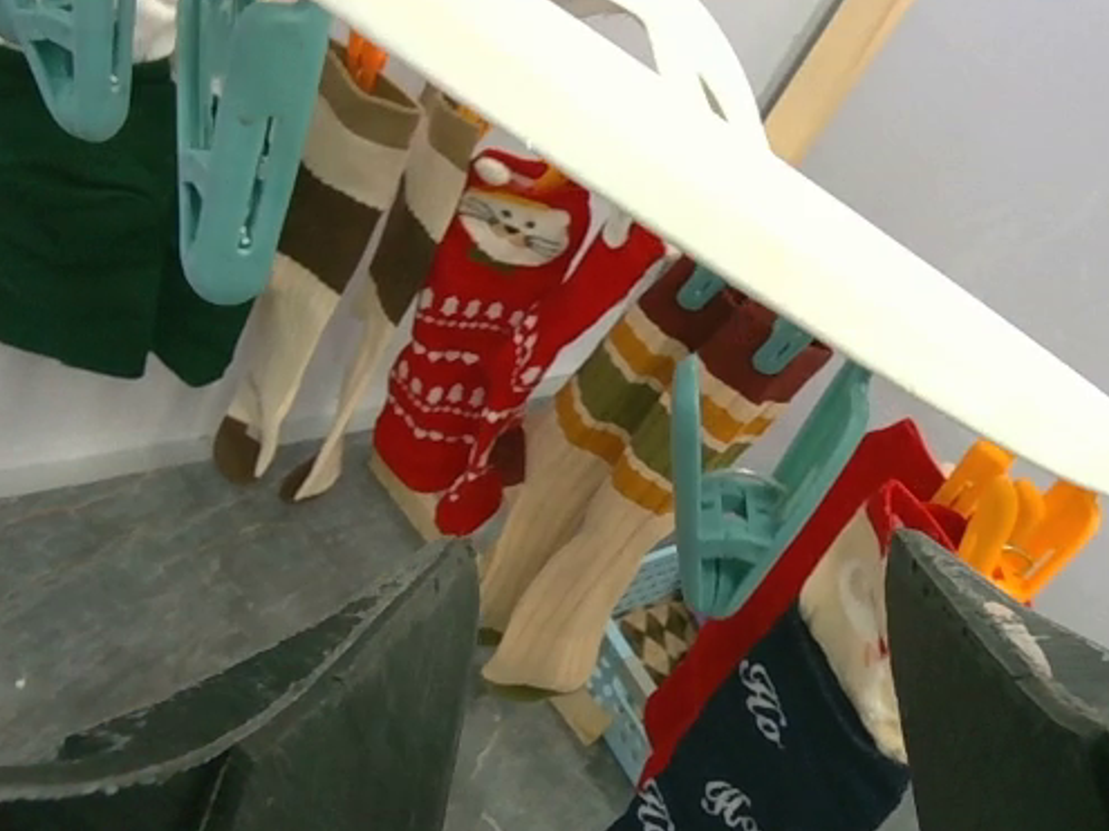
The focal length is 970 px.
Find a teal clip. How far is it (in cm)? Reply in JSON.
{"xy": [252, 41], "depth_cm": 15.9}
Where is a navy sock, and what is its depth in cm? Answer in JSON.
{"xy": [771, 796], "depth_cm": 33.9}
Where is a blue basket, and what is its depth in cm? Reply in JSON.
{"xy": [619, 679], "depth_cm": 64.5}
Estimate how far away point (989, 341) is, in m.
0.145
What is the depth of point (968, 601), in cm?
11.3
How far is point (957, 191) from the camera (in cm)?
75.0
